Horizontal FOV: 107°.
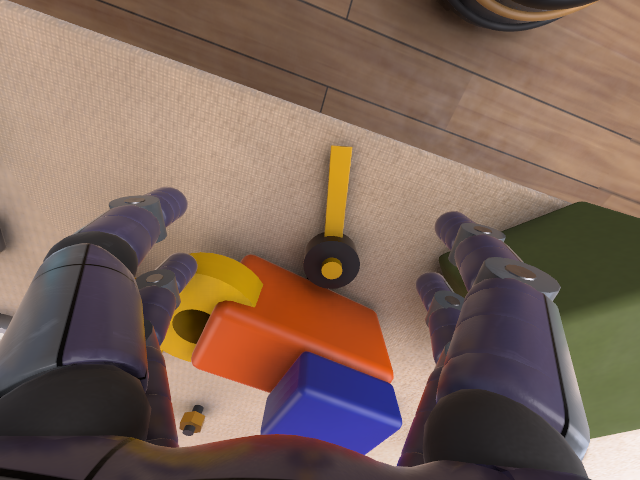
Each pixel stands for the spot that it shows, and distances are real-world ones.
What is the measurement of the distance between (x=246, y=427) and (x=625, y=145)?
1490 mm

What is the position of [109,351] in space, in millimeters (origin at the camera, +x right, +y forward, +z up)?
(-39, 44, -21)

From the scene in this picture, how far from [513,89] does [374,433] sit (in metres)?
1.08

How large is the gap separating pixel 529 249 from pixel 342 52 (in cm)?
82.4

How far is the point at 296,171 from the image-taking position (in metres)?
0.21

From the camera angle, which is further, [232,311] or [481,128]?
[481,128]

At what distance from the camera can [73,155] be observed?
0.690 feet

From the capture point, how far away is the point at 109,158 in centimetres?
21.1

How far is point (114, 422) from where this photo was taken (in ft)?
0.12

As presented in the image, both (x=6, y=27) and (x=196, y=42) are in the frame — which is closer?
(x=6, y=27)

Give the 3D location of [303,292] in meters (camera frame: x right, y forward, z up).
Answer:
(-0.017, 0.238, -0.053)

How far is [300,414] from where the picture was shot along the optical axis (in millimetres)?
169

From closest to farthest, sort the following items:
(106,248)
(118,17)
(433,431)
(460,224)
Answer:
(433,431), (106,248), (460,224), (118,17)

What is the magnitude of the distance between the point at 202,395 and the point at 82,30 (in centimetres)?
44.1

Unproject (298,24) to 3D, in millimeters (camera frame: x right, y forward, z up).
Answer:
(-66, 723, 658)

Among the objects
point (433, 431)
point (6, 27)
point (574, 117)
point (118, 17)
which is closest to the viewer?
point (433, 431)

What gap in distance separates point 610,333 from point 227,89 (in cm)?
31.7

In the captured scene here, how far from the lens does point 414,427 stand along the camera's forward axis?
8.0 cm

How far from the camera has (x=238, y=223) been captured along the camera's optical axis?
0.783 ft

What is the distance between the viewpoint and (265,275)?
0.23 m

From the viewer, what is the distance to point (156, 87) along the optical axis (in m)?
0.19

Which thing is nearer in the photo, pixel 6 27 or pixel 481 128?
pixel 6 27

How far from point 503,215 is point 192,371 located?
1.434 ft
